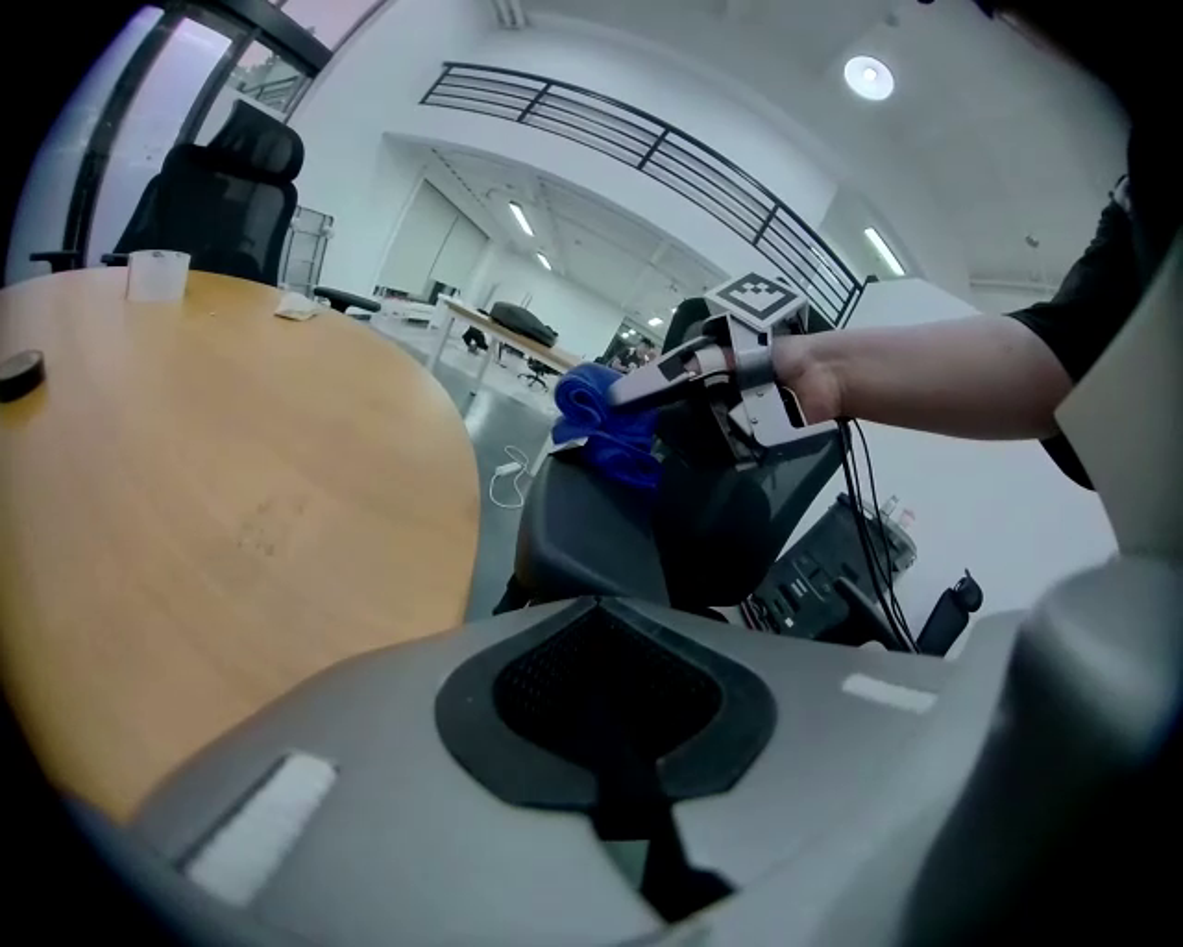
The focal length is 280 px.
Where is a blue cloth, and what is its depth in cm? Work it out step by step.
Position in the image: (618, 444)
Opposite edges: (555, 386), (649, 449)
Size in pixels = sqrt((649 - 555)^2 + (449 - 386)^2) = 113 px
Actual size: about 9.6 cm
Depth = focal length * actual size / size in pixels = 280 * 9.6 / 113 = 23.8 cm
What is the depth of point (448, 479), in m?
0.229
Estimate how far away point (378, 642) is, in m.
0.099
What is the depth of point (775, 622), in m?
1.428
